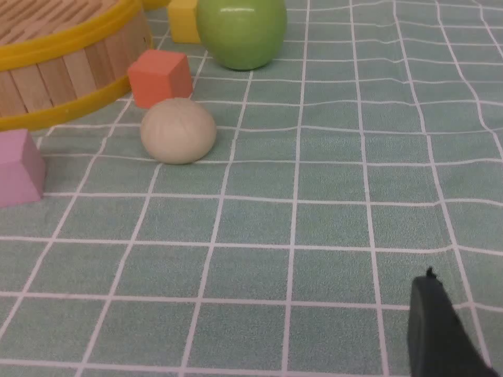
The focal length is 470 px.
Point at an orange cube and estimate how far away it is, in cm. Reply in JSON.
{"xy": [161, 80], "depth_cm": 37.2}
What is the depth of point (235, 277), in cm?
26.9
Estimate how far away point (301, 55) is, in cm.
46.3
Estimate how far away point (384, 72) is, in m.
0.44
